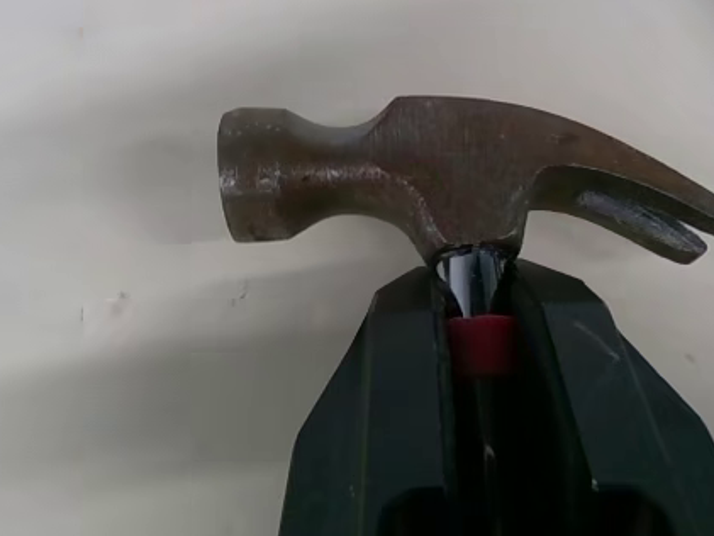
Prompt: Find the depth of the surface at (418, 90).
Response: 0.119 m or so.

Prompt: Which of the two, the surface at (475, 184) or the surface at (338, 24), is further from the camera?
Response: The surface at (338, 24) is the farther one.

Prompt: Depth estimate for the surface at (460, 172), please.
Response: Roughly 0.090 m.

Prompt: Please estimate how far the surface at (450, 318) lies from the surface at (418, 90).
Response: About 0.050 m.

